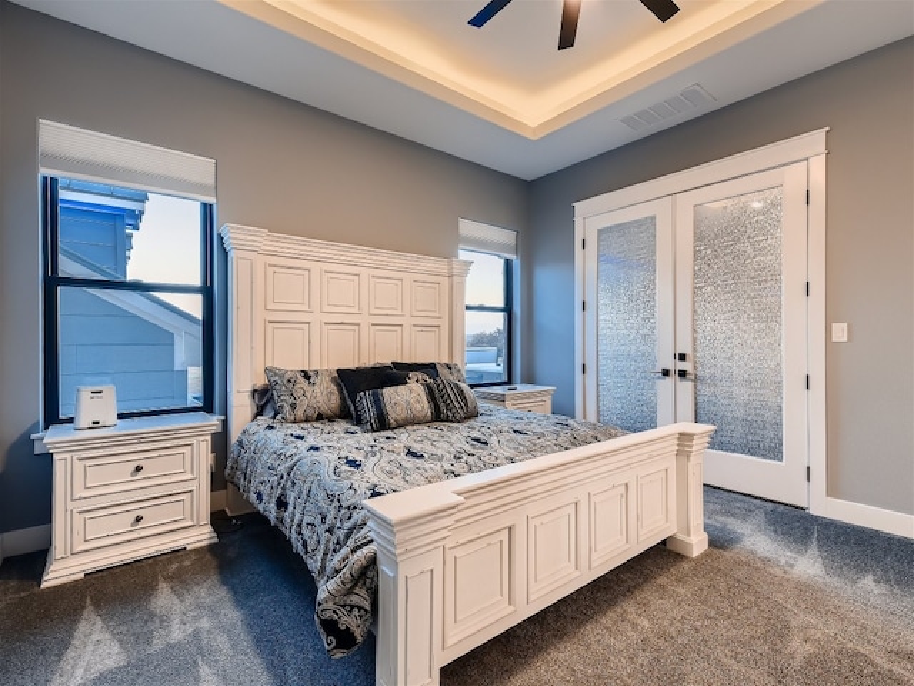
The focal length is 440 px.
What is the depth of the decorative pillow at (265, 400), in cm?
291.0
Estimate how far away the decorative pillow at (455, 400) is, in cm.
275.2
